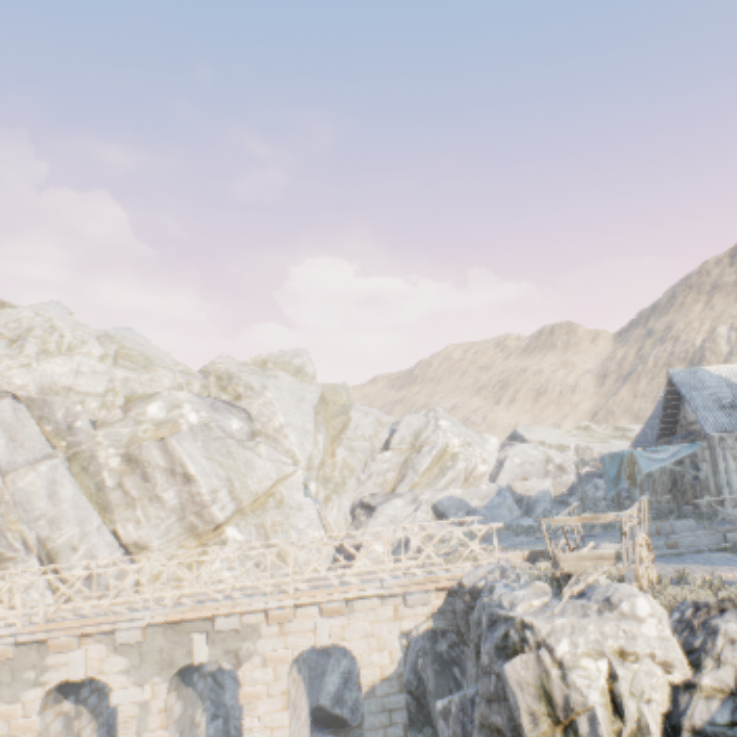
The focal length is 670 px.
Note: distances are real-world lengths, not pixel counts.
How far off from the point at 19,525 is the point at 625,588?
26.5 m

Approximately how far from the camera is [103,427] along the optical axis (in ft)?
119

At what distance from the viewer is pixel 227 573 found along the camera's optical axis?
3308 centimetres

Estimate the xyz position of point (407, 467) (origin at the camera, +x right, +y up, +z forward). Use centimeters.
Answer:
(257, -593, 3957)

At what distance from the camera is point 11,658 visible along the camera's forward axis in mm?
18290

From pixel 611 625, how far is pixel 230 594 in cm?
1130

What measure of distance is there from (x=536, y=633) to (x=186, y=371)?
3534cm

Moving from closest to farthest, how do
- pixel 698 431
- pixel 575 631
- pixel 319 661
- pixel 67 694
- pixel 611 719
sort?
pixel 611 719
pixel 575 631
pixel 67 694
pixel 698 431
pixel 319 661

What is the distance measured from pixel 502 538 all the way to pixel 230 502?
1460 centimetres

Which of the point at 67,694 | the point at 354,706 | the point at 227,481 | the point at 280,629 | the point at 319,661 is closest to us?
the point at 280,629

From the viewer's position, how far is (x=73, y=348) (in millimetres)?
37388

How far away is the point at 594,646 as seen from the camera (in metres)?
9.43

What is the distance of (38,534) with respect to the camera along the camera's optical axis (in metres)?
30.1

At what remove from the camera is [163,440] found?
3582 cm

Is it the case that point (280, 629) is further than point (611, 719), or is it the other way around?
point (280, 629)

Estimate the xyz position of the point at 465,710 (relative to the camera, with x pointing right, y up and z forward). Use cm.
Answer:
(208, -709, 1356)

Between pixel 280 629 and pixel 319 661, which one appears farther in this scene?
pixel 319 661

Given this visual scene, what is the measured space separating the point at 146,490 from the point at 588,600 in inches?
1112

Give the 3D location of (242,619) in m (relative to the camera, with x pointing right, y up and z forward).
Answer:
(-3.11, -6.60, 18.19)

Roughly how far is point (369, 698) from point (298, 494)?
789 inches

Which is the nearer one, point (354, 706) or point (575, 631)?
point (575, 631)

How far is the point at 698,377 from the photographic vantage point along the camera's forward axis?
88.9ft

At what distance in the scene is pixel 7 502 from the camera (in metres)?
29.7
